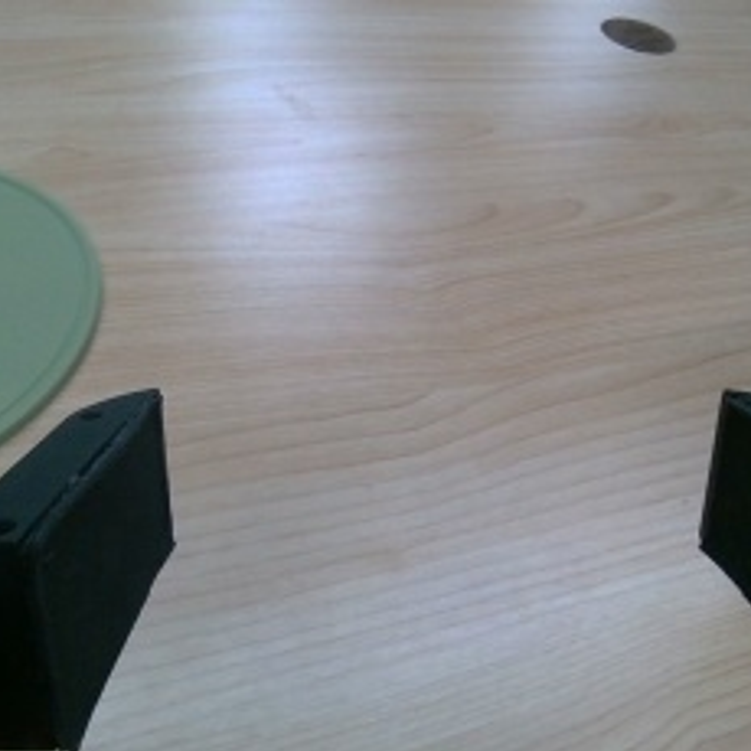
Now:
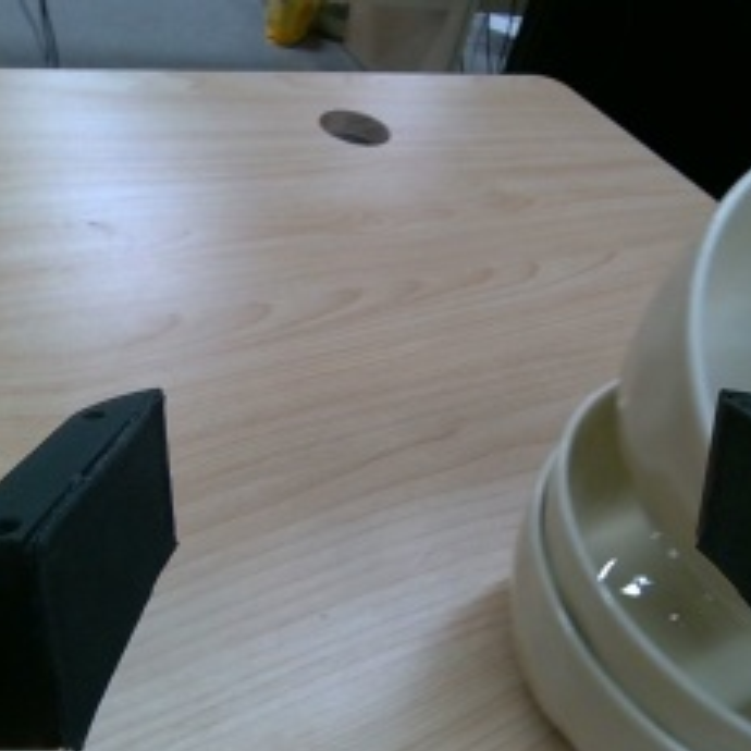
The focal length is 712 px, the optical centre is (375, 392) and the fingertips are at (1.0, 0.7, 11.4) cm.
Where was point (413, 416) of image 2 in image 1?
[746, 321]
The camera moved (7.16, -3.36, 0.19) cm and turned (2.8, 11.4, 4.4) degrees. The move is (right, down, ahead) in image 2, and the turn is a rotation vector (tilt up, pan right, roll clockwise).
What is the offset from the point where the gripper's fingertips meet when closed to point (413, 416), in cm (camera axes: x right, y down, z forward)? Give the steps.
In image 1: (746, 321)
Lens distortion: small
Without the rotation = (746, 321) rotated by (-2.8, -11.4, -4.4) degrees = (575, 339)
Parallax in x = 575 − 413 = 162 px
Pixels from centre = 575 − 375 = 200 px
Depth = (focal length × move right − pixels from centre × move ahead) ÷ parallax = (712 × 7.16 − 200 × 0.19) ÷ 162 = (5097.92 − 38) ÷ 162 = 5059.92 ÷ 162 = 31.2 cm
Right of the camera = (x − centre x) × depth ÷ focal length = (413 − 375) × 31.2 ÷ 712 = 1.7 cm
Down from the camera = (y − centre y) × depth ÷ focal length = (416 − 392) × 31.2 ÷ 712 = 1.1 cm
From the fingertips = (right, down, depth) − fingertips = (1.7, 1.1, 31.2) − (1.0, 0.7, 11.4) = (0.7, 0.4, 19.8) cm
Between the fingers? no
